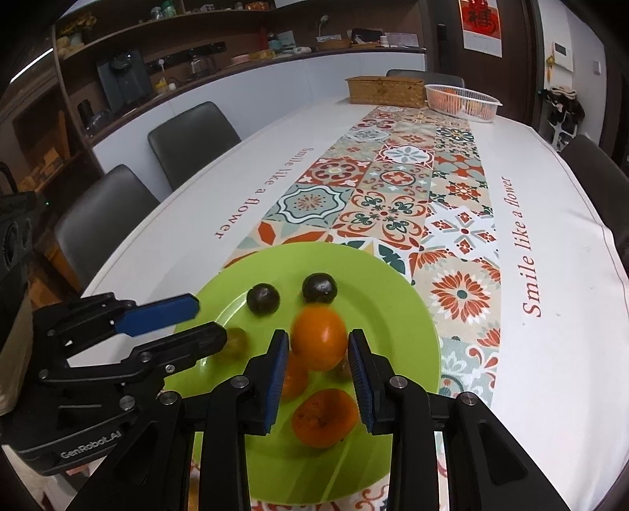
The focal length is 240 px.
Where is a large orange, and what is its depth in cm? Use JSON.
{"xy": [317, 336], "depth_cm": 10.8}
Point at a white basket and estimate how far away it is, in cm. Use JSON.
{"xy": [464, 103], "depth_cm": 47.9}
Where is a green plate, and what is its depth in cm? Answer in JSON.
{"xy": [374, 300], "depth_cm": 18.8}
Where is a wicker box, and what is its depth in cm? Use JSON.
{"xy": [394, 91], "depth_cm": 59.8}
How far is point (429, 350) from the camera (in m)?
0.148
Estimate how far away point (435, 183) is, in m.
0.308
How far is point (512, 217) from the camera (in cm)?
24.2
